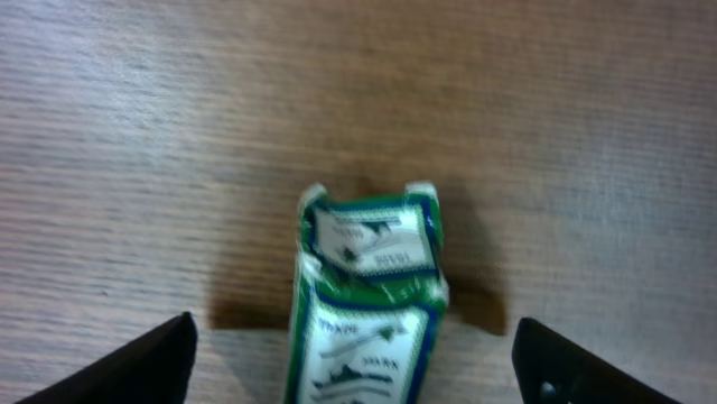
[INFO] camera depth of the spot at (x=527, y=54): 3 inches
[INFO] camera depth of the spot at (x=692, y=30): 3 inches
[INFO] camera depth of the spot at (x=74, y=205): 4 inches
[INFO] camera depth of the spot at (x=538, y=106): 3 inches
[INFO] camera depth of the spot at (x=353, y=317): 3 inches
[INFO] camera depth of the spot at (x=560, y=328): 4 inches
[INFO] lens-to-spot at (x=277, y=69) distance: 3 inches
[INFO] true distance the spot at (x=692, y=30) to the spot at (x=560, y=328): 3 inches
